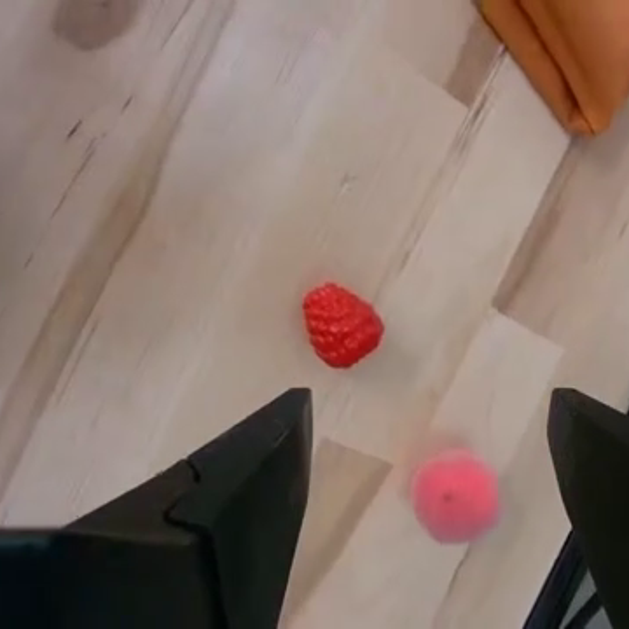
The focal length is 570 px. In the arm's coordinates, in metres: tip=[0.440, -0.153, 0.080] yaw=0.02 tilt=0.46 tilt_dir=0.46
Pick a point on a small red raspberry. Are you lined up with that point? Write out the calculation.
Small red raspberry: pixel (341, 317)
Going straight down, the gripper lands at: (323, 346)
Gap right in the picture ≈ 0.006 m
Gap up in the picture ≈ 0.009 m
Picture right, in the arm's axes = (cos(yaw), sin(yaw)) = (cos(0.02), sin(0.02)) = (1.000, 0.020)
Picture up, in the arm's axes = (-sin(yaw), cos(yaw)) = (-0.020, 1.000)
Move = gap right * picture right + gap up * picture up = 0.006 * (1.000, 0.020) + 0.009 * (-0.020, 1.000) = (0.006, 0.009) m
Target = tip + move = (0.440, -0.153) + (0.006, 0.009) = (0.446, -0.144) m
Length of the move = sqrt(0.006^2 + 0.009^2) = 0.011 m
Lined up (within 0.02 m)? 0.011 < 0.02, so yes
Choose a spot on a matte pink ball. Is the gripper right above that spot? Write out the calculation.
Matte pink ball: pixel (453, 490)
Going straight down, the gripper lands at: (323, 346)
Gap right in the picture ≈ 0.045 m
Gap up in the picture ≈ -0.055 m
Picture right, in the arm's axes = (cos(yaw), sin(yaw)) = (cos(0.02), sin(0.02)) = (1.000, 0.020)
Picture up, in the arm's axes = (-sin(yaw), cos(yaw)) = (-0.020, 1.000)
Move = gap right * picture right + gap up * picture up = 0.045 * (1.000, 0.020) + (-0.055) * (-0.020, 1.000) = (0.046, -0.054) m
Target = tip + move = (0.440, -0.153) + (0.046, -0.054) = (0.486, -0.207) m
Length of the move = sqrt(0.046^2 + (-0.054)^2) = 0.071 m
Lined up (within 0.02 m)? 0.071 >= 0.02, so no
